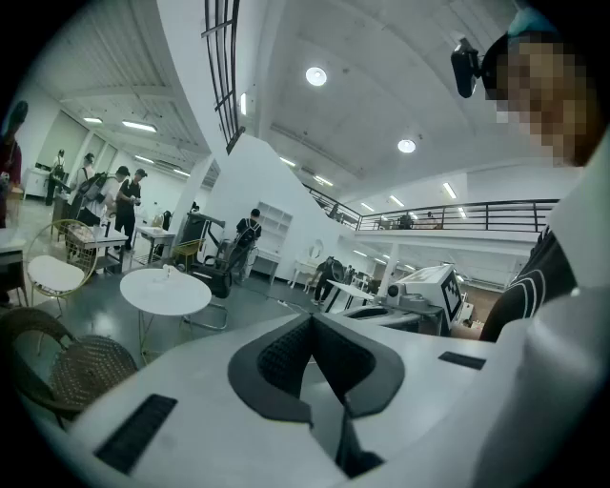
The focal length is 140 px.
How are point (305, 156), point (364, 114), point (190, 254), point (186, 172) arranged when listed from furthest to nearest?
point (305, 156) → point (186, 172) → point (364, 114) → point (190, 254)

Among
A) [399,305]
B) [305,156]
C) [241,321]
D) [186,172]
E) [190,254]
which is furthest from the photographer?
[305,156]

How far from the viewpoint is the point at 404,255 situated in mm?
4734

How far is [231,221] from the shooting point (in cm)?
342.0

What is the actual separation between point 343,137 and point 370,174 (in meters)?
2.281

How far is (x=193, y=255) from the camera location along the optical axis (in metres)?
2.058

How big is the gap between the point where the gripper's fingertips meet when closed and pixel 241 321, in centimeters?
189.8

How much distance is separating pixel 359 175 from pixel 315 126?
3.219 metres

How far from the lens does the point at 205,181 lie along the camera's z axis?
195.89 inches

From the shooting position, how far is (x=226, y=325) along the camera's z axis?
134.2cm

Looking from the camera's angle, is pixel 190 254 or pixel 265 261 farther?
pixel 265 261

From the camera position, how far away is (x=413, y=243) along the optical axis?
3905mm

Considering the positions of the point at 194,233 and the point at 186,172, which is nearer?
the point at 194,233

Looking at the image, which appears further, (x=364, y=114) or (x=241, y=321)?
(x=364, y=114)

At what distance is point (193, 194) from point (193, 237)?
1.008 meters

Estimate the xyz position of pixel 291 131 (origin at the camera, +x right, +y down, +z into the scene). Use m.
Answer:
(-0.778, -5.052, 5.424)

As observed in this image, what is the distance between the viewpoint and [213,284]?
4.266 ft

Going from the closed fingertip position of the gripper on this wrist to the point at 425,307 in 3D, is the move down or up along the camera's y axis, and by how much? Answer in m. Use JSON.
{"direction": "down", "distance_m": 0.022}

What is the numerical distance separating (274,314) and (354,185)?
743.1 centimetres

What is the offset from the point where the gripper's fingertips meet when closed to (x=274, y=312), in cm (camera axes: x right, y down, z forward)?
(-54.9, 103.6, 205.0)

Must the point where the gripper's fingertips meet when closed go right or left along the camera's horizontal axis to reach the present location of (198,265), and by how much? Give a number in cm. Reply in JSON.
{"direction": "left", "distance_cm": 99.5}

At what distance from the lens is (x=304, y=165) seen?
7.289 metres

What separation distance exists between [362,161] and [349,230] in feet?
10.394

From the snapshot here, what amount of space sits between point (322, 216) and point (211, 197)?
3.212 metres

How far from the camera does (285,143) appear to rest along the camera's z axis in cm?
617.0

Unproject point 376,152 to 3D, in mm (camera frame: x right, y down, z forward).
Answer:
(2645, -3644, 4809)

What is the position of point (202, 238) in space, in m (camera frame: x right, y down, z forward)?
(-1.855, -0.100, 2.192)
